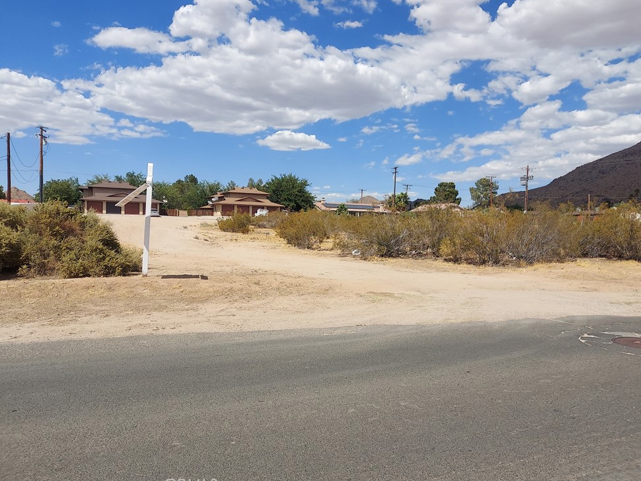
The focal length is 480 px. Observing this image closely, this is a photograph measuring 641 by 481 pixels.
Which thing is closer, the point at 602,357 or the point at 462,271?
the point at 602,357

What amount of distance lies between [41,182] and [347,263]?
141ft

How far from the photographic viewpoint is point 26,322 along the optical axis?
8.27 m

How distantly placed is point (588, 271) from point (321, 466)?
17.3m

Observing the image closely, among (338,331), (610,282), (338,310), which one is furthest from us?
(610,282)

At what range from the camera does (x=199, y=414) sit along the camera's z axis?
4579 mm

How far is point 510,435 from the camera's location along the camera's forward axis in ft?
14.0

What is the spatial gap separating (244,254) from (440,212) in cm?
938

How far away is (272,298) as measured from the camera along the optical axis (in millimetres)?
11149

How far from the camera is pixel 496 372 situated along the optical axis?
19.8ft

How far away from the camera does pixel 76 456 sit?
12.4ft

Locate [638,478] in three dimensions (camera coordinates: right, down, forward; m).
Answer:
(2.45, 1.83, 3.65)

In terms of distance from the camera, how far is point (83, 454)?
3.81 metres

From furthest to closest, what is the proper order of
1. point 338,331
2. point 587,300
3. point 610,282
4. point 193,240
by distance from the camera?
point 193,240
point 610,282
point 587,300
point 338,331

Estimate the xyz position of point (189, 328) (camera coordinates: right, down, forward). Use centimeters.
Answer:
(-224, 151, 827)

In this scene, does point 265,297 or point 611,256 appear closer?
point 265,297

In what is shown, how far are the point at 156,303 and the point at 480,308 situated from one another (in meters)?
6.98

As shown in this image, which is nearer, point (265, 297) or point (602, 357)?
point (602, 357)

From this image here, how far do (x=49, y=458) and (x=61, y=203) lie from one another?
37.2 feet

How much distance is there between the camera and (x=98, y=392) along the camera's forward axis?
5088 millimetres

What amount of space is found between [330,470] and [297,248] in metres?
23.1

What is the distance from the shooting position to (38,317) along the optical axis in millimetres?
8626

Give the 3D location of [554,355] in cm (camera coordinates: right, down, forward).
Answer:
(338, 167, 687)
